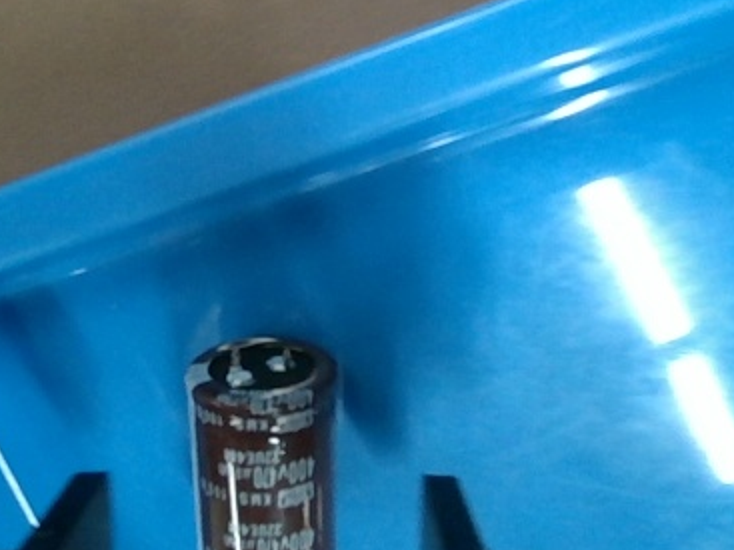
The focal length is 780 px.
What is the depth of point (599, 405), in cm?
16.4
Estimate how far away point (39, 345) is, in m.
0.17
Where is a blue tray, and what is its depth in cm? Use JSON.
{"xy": [705, 257], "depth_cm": 15.3}
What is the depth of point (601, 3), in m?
0.12
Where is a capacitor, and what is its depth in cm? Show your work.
Pixel: (261, 471)
Endpoints: (195, 469), (333, 469)
Size in the image = 333 - 195 = 138 px
Actual size: about 2.6 cm
Depth = focal length * actual size / size in the image = 780 * 2.6 / 138 = 14.7 cm
